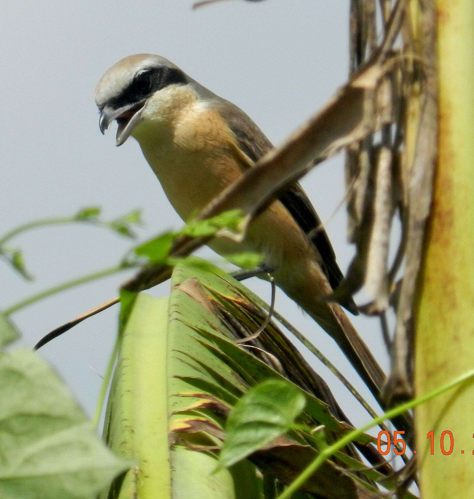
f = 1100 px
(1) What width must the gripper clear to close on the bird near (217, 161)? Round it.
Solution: 4 cm
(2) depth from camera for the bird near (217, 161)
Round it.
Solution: 38 cm
